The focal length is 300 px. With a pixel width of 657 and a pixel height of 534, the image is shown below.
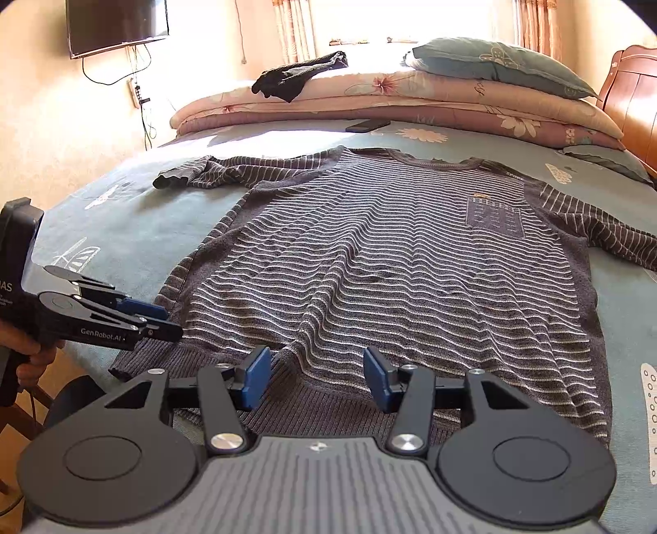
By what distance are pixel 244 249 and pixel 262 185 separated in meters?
0.156

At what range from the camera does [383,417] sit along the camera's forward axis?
7.84 inches

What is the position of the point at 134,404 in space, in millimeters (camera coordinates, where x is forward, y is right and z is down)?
(72, -53, 35)

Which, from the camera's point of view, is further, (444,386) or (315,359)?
(315,359)

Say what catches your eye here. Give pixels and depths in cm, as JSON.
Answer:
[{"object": "teal pillow", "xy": [493, 61], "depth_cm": 64.8}, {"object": "blue-green bedsheet", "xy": [143, 229], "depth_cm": 47.8}, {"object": "dark phone", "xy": [367, 125], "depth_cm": 84.8}, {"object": "black garment", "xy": [295, 77], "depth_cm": 90.1}]

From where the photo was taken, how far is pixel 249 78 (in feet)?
7.191

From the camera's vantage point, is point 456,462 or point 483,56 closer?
point 456,462

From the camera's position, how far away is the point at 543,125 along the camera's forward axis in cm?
70.8

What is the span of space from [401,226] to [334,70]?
0.919m

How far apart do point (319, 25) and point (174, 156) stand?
86.74 inches

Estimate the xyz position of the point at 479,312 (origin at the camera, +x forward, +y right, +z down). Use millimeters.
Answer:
(252, 148, 27)

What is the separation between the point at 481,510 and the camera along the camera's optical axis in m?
0.035

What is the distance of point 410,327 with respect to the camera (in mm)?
253

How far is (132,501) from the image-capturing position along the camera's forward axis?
35 mm

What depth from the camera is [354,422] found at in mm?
198

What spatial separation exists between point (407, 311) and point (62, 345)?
31.2 centimetres

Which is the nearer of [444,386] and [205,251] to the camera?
[444,386]

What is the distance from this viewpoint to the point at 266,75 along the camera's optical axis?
0.907 metres
